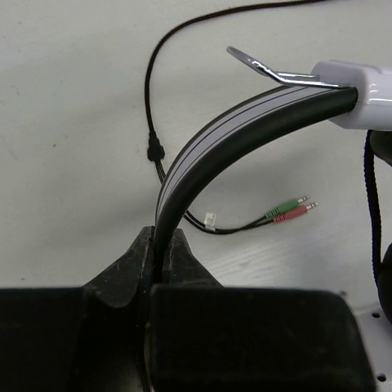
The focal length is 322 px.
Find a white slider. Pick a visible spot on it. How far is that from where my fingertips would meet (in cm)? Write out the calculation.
Where the fingertips would meet: at (164, 235), depth ≈ 14.9 cm
White slider: at (386, 91), depth ≈ 8.9 cm
Forward = object depth - fingertip depth = 8.9 - 14.9 = -6.0 cm
Right of the fingertips ≈ 6.5 cm
Down from the fingertips ≈ -4.7 cm
Straight-line distance = sqrt(forward^2 + right^2 + down^2) = sqrt((-6.0)^2 + 6.5^2 + (-4.7)^2) = 10.0 cm
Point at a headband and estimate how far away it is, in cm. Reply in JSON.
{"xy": [223, 131], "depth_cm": 10.5}
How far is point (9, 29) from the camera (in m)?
0.304
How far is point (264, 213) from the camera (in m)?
0.316
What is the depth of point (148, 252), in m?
0.109
